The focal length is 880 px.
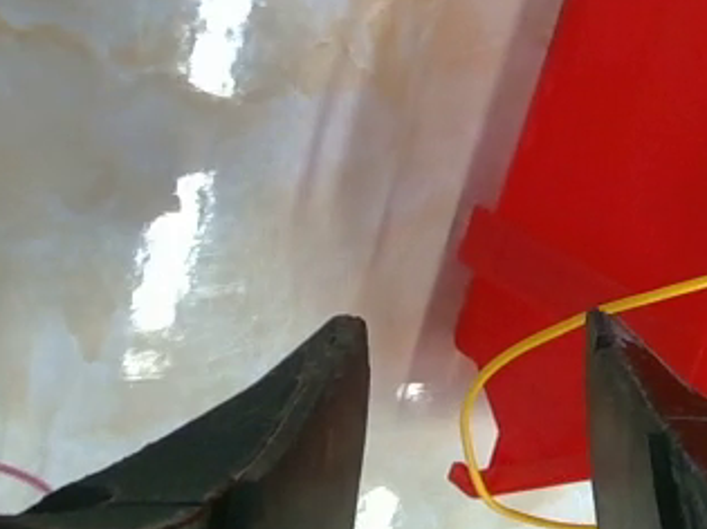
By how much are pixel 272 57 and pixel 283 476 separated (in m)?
0.10

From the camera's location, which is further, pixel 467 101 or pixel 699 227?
pixel 467 101

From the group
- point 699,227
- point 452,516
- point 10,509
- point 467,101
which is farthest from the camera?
point 452,516

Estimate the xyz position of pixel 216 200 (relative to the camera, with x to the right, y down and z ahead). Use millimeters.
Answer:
(-26, -13, 175)

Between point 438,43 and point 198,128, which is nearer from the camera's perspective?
point 198,128

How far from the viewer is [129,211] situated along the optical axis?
16.6cm

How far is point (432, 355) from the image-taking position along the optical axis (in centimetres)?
22.3

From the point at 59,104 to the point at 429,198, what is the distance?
3.32 inches

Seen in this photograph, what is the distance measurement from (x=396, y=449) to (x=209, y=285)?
76 millimetres

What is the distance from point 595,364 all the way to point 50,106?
0.323 feet

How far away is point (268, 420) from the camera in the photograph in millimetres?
100

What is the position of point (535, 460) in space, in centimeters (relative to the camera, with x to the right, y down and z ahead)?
(4.0, 4.3, 19.1)

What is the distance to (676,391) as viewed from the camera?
0.10 meters

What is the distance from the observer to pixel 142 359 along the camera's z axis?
0.18 m

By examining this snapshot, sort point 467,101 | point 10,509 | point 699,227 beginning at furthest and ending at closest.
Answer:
point 467,101
point 10,509
point 699,227

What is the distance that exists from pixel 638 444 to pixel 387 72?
111mm

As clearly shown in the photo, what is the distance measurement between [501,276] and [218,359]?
0.06 meters

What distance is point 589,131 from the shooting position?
0.18 meters

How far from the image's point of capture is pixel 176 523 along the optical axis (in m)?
0.07

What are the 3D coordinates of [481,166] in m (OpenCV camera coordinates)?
(0.031, -0.023, 0.208)

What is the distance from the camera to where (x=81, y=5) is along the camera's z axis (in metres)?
0.15

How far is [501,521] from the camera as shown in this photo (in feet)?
0.88

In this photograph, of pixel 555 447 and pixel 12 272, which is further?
pixel 555 447
